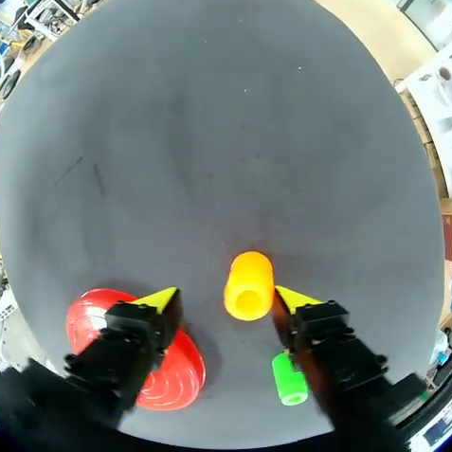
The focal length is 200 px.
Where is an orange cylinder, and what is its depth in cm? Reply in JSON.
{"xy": [249, 286], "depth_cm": 10.4}
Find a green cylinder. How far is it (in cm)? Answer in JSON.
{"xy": [289, 378], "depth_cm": 12.7}
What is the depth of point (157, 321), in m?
0.077
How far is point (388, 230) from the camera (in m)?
0.145
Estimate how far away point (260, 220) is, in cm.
15.2
